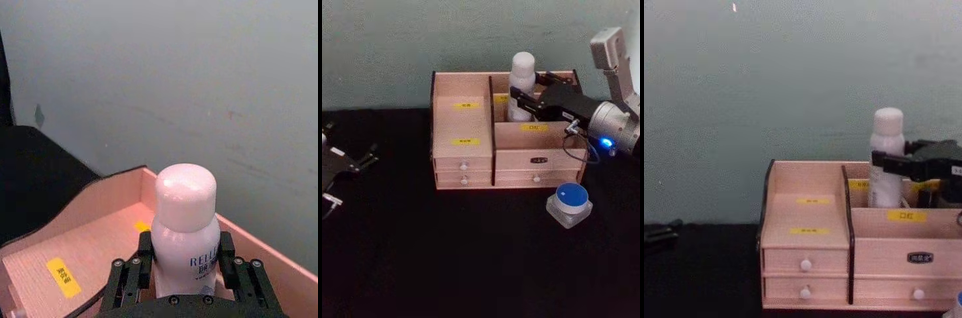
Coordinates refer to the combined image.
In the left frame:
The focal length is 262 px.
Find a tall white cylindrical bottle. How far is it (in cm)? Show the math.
Pixel: (185, 245)
Edges: (151, 231), (219, 228)
Span in the image = √((219 - 151)² + (231 - 228)²) = 68 px
Real span ≈ 3.7 cm
Distance from the camera = focal length × real span / span in the image = 262 × 3.7 / 68 = 14.3 cm
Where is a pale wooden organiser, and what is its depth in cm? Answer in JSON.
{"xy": [95, 199], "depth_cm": 31.0}
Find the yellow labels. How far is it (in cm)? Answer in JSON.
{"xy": [63, 277], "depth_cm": 24.4}
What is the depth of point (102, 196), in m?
0.316
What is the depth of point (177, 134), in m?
0.396
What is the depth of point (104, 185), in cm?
31.2
